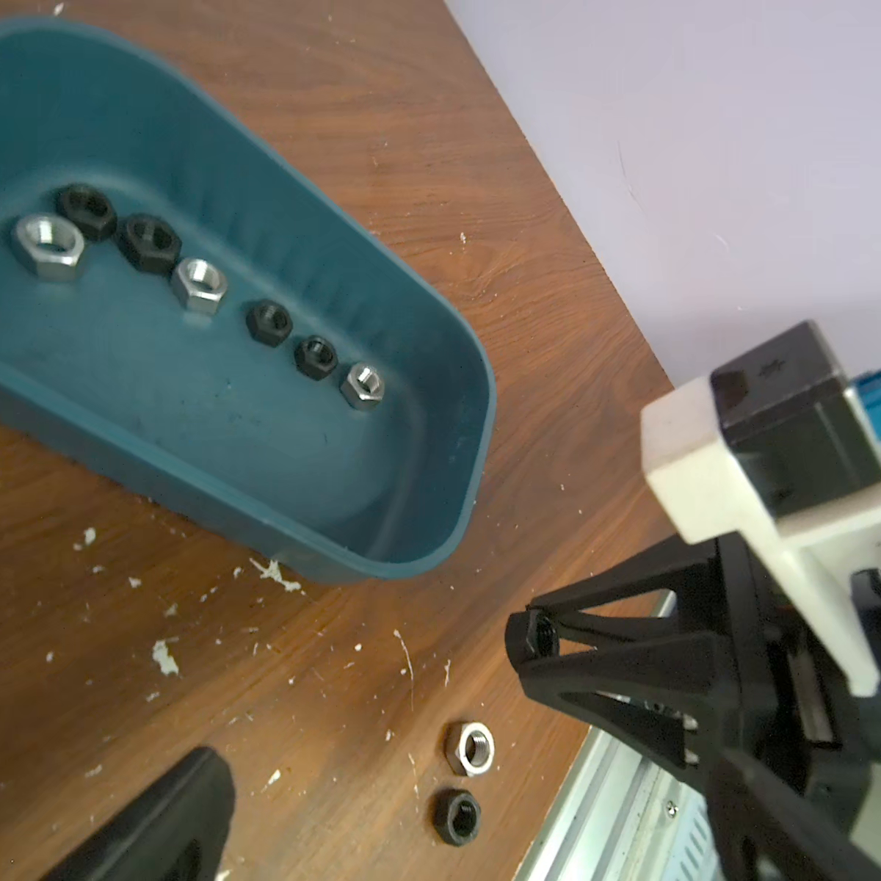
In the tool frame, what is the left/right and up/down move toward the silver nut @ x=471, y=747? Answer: 0.6 cm right, then 15.9 cm down
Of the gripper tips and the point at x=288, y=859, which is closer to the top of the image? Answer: the gripper tips
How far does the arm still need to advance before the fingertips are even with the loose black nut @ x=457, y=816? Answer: 9.2 cm
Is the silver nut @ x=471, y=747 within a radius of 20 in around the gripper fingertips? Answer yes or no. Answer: yes
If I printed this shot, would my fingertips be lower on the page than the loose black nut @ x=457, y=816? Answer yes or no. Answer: no
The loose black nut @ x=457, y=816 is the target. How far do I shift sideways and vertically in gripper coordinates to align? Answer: 0.2 cm left, then 17.2 cm down
